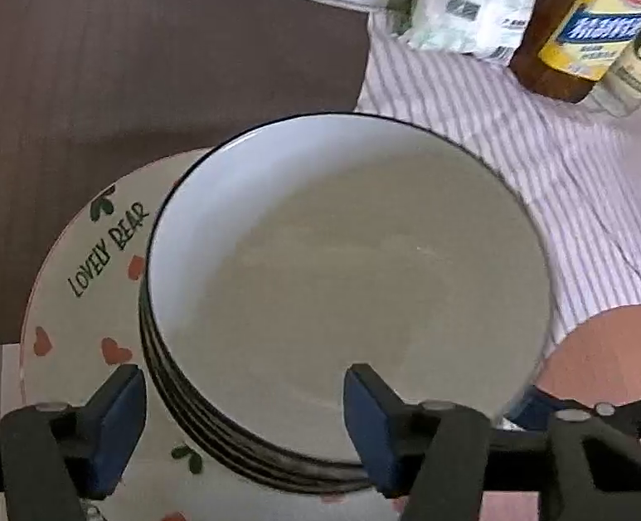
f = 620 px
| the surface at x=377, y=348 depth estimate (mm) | 188 |
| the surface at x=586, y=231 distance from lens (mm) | 417 |
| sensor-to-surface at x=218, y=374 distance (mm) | 155 |
